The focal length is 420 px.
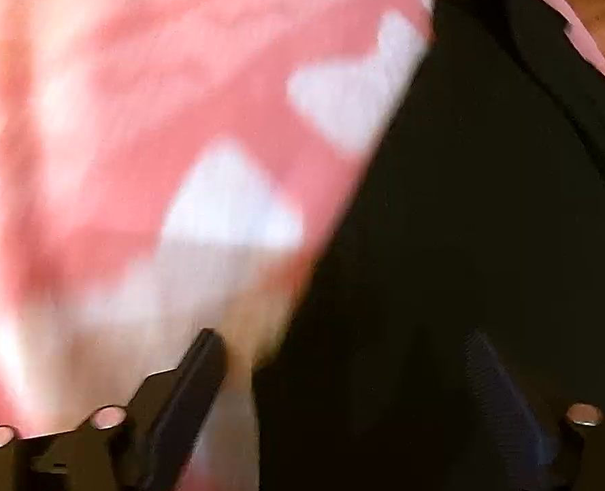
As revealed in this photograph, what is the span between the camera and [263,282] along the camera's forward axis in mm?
141

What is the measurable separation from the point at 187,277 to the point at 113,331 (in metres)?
0.030

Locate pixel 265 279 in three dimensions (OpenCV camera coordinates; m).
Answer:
(-0.013, 0.012, 0.141)

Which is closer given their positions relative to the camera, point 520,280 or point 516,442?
point 516,442

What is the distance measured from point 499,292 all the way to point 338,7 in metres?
0.171

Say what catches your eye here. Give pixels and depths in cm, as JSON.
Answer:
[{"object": "black cloth", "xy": [482, 255], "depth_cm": 19.2}, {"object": "pink blanket", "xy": [74, 85], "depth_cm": 12.1}]

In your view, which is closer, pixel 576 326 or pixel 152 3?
pixel 152 3

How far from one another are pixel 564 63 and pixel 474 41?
0.136 meters

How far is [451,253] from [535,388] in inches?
4.16

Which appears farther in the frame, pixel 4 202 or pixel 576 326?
pixel 576 326

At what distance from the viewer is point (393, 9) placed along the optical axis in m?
0.221

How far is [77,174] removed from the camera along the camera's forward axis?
0.384 ft

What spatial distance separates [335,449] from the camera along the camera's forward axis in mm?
133

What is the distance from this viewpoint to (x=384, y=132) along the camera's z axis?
18.6 centimetres

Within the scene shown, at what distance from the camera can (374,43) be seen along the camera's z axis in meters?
0.202

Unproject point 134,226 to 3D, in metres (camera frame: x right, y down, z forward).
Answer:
(-0.053, -0.006, 0.124)

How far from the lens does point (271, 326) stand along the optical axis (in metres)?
0.138

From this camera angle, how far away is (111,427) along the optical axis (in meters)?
0.074
